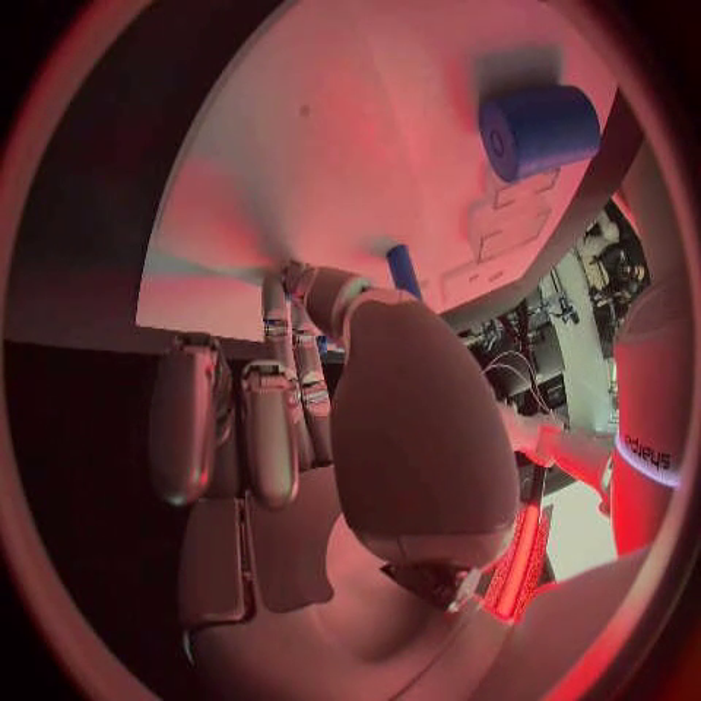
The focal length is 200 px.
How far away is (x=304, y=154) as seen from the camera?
67 millimetres

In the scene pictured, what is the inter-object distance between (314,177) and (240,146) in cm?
3.6

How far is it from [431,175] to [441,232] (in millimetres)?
55

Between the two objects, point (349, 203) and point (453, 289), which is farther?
point (453, 289)

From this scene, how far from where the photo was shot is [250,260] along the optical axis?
0.115 m

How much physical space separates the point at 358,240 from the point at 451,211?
7.0 centimetres

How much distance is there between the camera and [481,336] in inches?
56.63

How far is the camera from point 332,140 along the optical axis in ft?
0.212

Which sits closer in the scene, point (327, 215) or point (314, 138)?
point (314, 138)

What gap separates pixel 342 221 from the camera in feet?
0.357

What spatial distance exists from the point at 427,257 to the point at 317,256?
101mm

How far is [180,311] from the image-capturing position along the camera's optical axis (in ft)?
0.425

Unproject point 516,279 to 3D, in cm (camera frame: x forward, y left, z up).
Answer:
(28.5, -32.8, 10.9)

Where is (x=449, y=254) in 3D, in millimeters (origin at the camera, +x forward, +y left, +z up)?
(165, -99, 73)

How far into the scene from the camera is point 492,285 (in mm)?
262

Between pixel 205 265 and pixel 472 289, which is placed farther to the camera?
pixel 472 289

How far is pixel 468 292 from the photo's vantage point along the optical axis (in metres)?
0.264

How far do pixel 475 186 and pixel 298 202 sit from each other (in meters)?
0.111

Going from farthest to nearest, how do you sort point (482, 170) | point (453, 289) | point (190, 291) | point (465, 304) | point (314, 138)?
point (465, 304) → point (453, 289) → point (190, 291) → point (482, 170) → point (314, 138)

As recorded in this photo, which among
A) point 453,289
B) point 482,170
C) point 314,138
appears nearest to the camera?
point 314,138

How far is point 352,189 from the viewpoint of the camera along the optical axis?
9.0 cm

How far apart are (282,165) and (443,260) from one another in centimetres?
16.2

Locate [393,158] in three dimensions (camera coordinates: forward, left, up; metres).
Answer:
(0.077, -0.023, 0.075)
